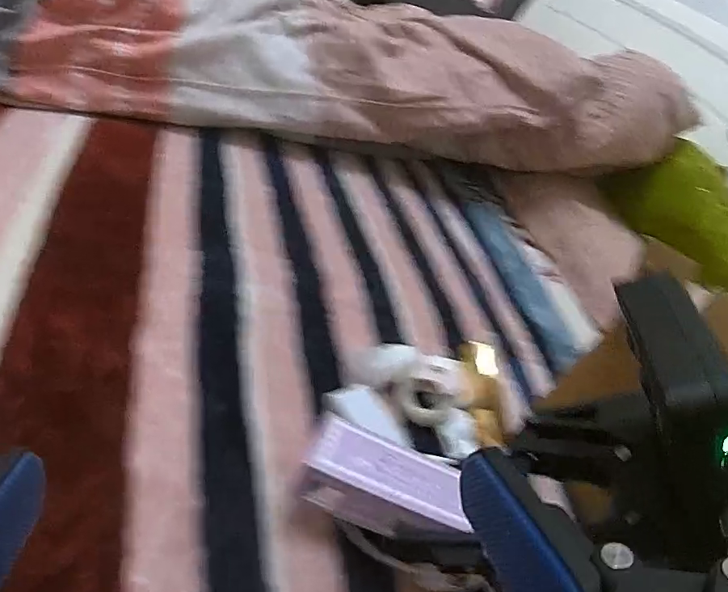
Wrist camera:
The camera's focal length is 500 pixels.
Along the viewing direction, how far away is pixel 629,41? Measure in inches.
41.3 in
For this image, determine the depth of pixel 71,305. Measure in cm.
23.9 cm
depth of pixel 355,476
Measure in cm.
20.9 cm
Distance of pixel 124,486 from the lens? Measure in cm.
18.8 cm
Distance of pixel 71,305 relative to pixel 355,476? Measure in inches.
7.0 in
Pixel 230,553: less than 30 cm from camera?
yes
